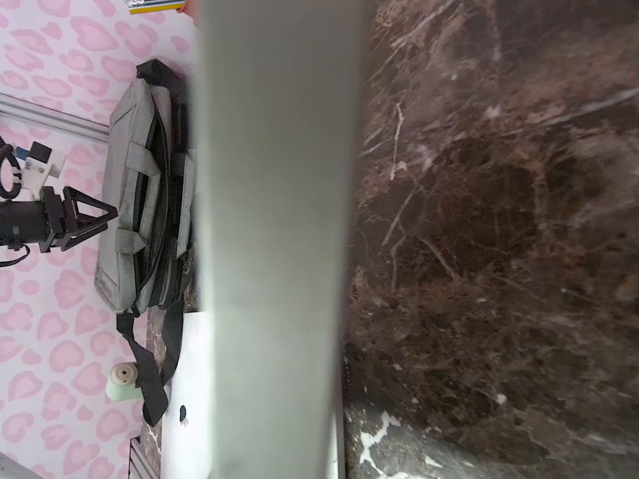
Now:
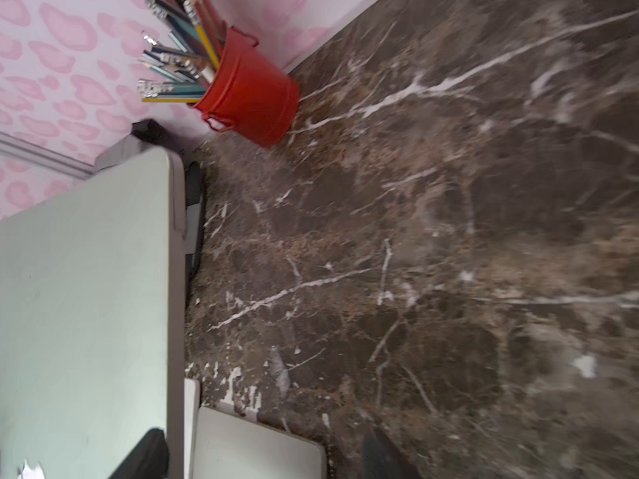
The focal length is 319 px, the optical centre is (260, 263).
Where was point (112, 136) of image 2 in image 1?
[120, 86]
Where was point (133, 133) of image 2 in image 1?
[139, 76]
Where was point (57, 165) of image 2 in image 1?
[75, 128]
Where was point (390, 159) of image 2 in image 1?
[399, 10]
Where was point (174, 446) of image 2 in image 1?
moved
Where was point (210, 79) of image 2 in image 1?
out of view
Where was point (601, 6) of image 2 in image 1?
out of view
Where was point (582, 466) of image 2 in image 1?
out of view
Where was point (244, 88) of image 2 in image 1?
out of view
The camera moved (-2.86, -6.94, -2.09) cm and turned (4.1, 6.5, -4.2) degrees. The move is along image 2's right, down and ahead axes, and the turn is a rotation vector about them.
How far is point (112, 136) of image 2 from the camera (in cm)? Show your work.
Match in image 1: (120, 86)
Lens distortion: small, but non-square pixels can throw off triangulation
Depth by eye ≈ 69.2 cm
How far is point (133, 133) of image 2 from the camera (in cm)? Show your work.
Match in image 1: (139, 76)
Lens distortion: small, but non-square pixels can throw off triangulation
Depth by eye ≈ 62.0 cm
